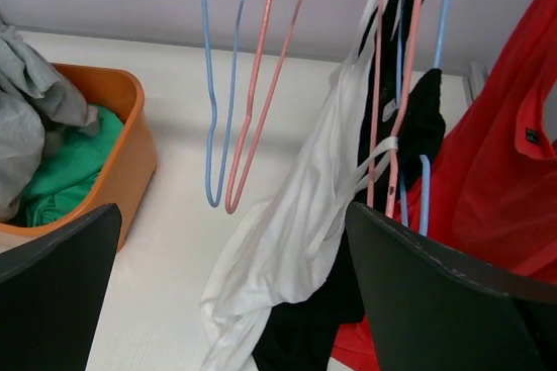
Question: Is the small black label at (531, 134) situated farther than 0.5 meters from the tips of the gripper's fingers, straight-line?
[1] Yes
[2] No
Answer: 2

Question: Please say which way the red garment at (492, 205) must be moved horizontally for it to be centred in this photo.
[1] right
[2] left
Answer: 2

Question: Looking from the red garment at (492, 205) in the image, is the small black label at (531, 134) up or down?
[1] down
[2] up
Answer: 2

